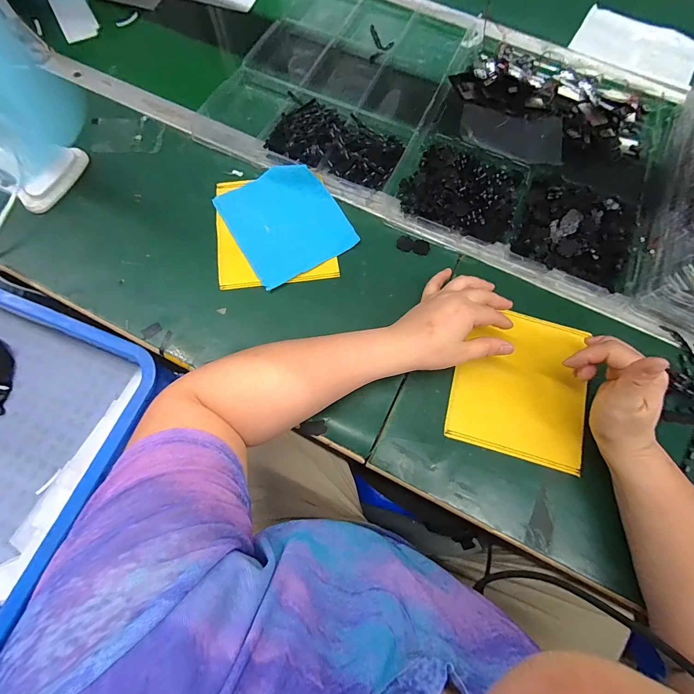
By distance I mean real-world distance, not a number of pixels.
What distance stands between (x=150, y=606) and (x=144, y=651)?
0.02 metres

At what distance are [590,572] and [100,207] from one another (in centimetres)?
72.7

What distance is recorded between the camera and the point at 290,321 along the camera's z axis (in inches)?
16.54

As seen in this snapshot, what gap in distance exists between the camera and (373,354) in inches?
13.15

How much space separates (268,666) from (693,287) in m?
0.54

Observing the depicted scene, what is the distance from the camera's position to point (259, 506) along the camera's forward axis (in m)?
0.48

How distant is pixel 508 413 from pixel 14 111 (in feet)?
2.23

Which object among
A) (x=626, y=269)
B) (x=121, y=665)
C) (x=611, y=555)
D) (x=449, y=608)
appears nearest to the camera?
(x=121, y=665)

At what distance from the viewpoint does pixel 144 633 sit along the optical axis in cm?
13.1

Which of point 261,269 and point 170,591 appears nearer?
point 170,591

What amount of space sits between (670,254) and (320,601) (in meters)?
0.53

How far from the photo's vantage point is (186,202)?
1.543ft

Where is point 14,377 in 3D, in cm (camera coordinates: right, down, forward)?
(-58.2, 5.3, 58.9)

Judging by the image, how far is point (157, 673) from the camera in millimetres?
124

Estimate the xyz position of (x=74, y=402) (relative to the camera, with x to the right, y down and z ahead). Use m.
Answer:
(-0.463, 0.094, 0.573)

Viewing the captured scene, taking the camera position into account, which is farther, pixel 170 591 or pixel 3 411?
pixel 3 411

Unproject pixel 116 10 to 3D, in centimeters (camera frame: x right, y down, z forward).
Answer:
(-41.2, -60.2, 60.1)

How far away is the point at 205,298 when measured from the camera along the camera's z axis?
0.42 meters

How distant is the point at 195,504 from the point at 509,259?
0.45 meters

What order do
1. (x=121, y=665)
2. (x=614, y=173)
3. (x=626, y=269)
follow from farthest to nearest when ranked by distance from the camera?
(x=614, y=173) → (x=626, y=269) → (x=121, y=665)

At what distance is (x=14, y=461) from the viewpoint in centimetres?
54.7

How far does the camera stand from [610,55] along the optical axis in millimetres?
628
